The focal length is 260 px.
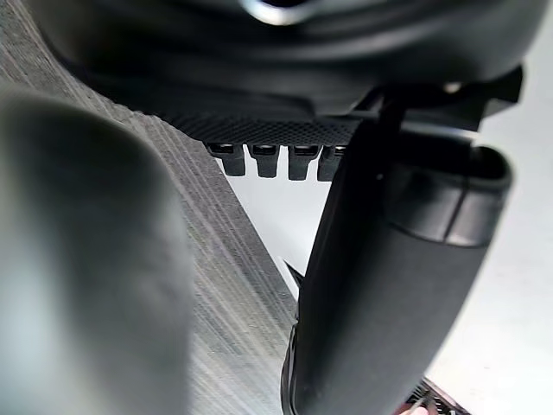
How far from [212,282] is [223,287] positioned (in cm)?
3.6

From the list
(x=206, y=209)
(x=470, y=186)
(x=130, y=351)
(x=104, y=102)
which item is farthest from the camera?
(x=206, y=209)

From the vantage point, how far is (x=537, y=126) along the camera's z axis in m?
0.117

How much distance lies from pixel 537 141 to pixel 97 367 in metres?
0.207

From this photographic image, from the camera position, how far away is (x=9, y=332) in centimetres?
6.9

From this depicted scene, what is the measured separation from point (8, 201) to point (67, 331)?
0.152 feet

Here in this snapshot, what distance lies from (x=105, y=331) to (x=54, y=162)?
0.232ft

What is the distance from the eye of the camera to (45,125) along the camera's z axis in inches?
4.68

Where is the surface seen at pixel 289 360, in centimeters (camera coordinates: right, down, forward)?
(-0.1, 3.5, 6.5)

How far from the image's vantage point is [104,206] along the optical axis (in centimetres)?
11.7

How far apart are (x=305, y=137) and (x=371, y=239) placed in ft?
0.169

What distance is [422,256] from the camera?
37 mm

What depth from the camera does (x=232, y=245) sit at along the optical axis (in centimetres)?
68.9

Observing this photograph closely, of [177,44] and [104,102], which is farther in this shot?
[104,102]

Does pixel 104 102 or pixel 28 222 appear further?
pixel 104 102

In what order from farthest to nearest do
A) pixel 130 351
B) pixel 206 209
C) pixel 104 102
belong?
pixel 206 209 > pixel 104 102 > pixel 130 351

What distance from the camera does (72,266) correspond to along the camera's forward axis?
0.089 m

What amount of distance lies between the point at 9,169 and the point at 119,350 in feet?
0.279

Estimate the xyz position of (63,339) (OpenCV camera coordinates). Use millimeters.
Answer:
(-71, 37, 79)

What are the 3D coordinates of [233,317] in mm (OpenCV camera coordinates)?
(-171, 284, 758)

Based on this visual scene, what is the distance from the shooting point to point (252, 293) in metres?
0.766

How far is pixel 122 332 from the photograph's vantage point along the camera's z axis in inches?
4.74

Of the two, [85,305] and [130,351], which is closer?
[85,305]
